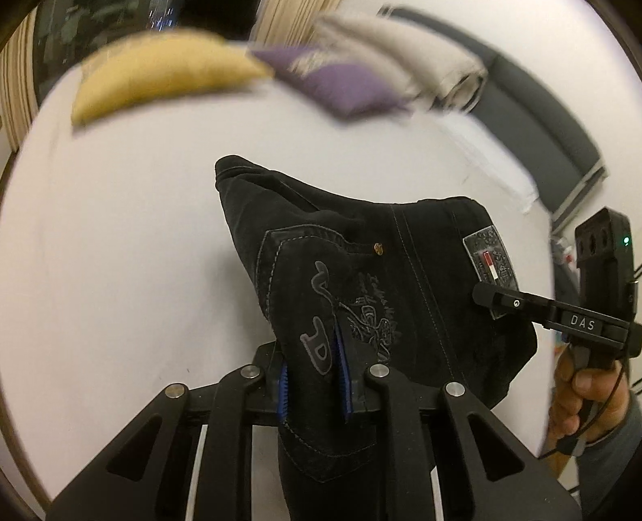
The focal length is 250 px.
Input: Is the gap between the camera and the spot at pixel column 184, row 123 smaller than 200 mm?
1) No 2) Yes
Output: 1
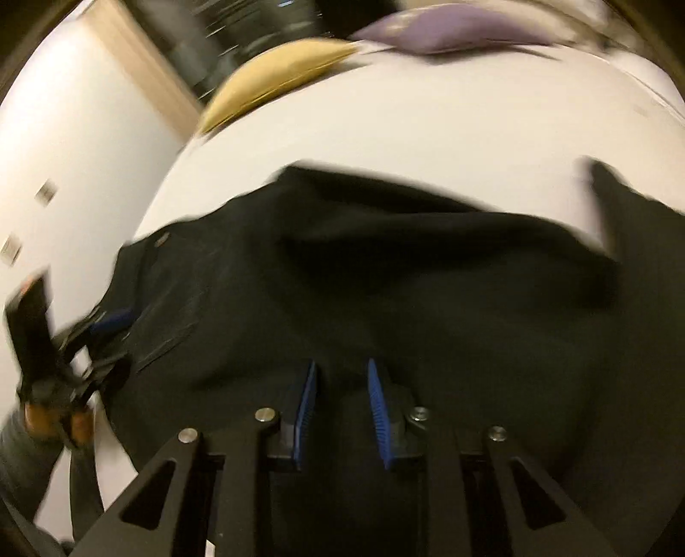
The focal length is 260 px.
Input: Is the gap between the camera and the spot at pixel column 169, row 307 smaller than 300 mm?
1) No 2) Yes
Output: 2
